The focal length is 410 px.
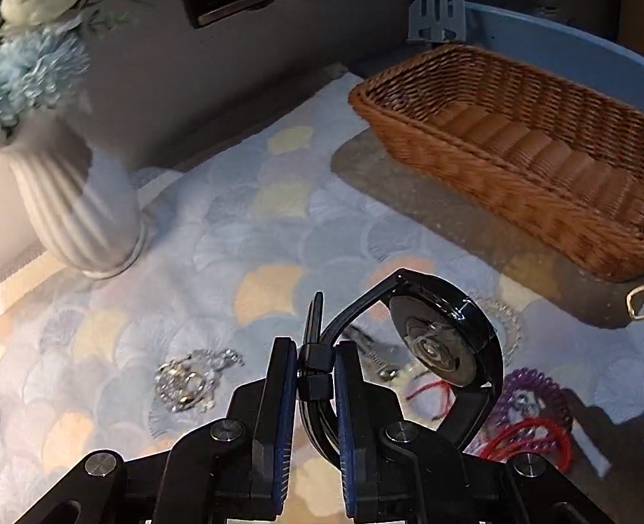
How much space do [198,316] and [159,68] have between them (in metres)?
0.256

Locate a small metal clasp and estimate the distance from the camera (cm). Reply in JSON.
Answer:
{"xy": [641, 303], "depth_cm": 22.6}

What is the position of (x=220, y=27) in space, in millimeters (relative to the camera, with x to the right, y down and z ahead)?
(-107, -247, 374)

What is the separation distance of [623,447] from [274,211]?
0.315 metres

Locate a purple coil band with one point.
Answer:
[537,392]

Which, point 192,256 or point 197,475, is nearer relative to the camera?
point 197,475

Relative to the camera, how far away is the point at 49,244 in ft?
0.924

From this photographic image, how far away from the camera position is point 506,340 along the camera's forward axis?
23.5 cm

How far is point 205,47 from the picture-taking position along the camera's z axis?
37.8 cm

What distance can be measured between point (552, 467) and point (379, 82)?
0.338 m

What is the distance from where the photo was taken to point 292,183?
0.366m

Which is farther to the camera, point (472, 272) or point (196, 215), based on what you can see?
point (196, 215)

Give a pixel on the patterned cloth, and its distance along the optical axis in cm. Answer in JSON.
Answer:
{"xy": [208, 255], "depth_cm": 32.8}

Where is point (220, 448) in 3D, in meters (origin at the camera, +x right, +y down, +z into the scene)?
(-0.020, 0.038, 0.075)

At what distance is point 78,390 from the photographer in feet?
0.862

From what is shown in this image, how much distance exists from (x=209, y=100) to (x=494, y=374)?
40.7 cm

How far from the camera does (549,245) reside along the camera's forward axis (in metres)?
0.274

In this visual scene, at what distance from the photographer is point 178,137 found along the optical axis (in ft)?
1.362

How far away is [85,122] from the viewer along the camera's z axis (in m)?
0.340

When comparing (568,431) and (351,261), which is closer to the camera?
(568,431)

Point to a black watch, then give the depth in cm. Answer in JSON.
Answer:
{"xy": [434, 342], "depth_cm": 12.8}
